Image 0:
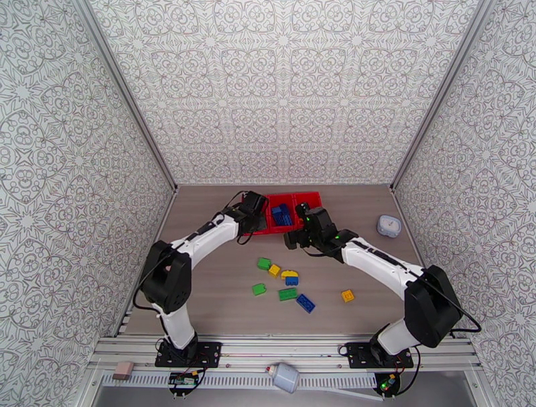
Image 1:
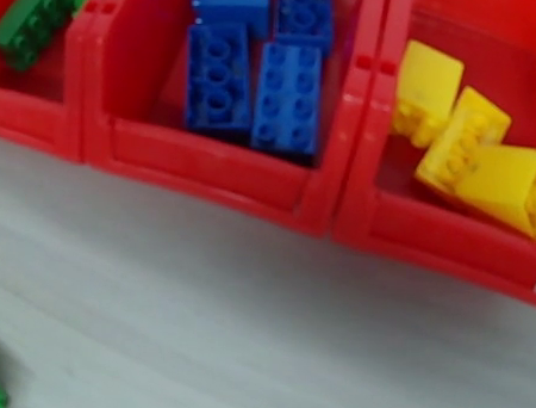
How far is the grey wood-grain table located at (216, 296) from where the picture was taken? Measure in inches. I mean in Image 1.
Around 9.4 in
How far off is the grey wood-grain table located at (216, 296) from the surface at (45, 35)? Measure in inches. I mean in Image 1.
Around 7.6 in
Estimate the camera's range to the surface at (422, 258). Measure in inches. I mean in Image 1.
Around 8.2 in
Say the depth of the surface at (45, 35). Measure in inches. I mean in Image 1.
Around 11.0 in
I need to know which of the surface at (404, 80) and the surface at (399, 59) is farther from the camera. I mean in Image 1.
The surface at (404, 80)
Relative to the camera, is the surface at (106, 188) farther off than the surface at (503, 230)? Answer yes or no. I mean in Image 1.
Yes
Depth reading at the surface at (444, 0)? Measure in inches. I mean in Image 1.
Around 10.8 in
